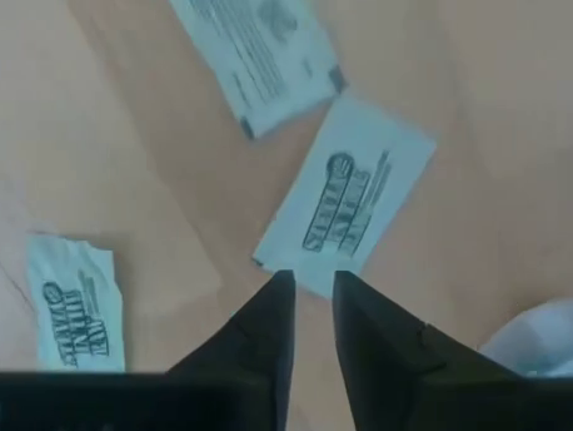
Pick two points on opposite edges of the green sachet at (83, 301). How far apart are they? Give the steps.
Actual size ≈ 3.1 cm
Endpoints: (33, 304), (121, 300)
Size in pixels = sqrt((121 - 33)^2 + (304 - 300)^2) = 88 px
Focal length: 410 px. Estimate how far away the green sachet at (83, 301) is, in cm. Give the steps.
Depth = focal length * actual size / size in pixels = 410 * 3.1 / 88 = 14.4 cm
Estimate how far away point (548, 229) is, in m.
0.13
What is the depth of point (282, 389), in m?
0.06
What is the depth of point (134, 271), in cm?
13.4
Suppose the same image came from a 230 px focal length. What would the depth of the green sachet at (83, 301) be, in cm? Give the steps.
Depth = focal length * actual size / size in pixels = 230 * 3.1 / 88 = 8.1 cm
